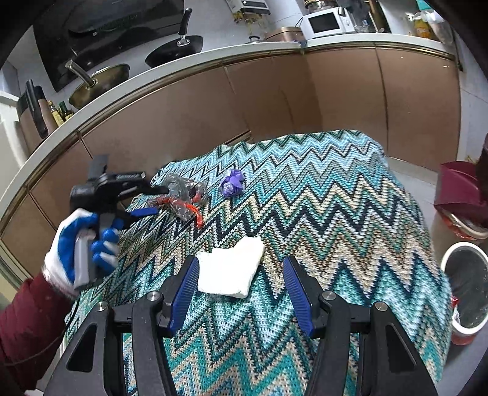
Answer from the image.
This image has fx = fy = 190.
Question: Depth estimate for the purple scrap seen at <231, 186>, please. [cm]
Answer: Depth: 28.8 cm.

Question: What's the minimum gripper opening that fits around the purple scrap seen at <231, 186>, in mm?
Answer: Just about 36 mm.

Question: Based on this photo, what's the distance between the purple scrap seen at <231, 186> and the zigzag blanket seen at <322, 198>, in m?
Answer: I'd say 0.137 m.

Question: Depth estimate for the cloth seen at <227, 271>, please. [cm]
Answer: Around 18.0 cm.

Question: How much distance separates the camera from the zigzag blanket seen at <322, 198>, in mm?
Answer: Around 233 mm.

